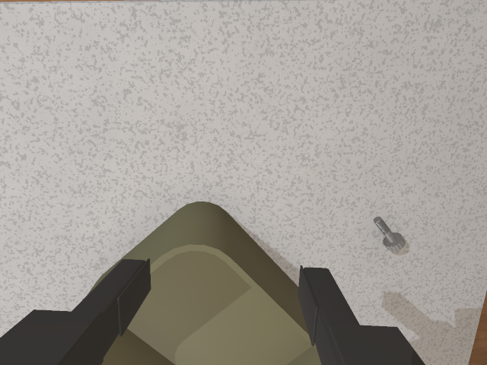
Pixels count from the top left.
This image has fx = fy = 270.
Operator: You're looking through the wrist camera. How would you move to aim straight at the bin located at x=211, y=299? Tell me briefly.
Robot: Jog 0.026m left and 0.098m down.
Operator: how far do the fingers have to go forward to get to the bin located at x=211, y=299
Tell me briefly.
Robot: Approx. 0.122m.
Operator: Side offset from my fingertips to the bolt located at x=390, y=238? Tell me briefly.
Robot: 0.153m right to line up with the bolt located at x=390, y=238.
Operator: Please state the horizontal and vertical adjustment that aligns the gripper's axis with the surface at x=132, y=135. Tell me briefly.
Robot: Slide 0.087m left and 0.069m up.
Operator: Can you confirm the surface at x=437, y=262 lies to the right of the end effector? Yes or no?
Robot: yes
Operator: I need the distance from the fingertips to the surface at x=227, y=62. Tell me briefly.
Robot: 0.168m in a straight line.
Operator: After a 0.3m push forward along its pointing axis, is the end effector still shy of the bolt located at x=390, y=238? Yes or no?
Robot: no
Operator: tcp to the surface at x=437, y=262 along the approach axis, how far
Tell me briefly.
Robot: It's 0.152m.
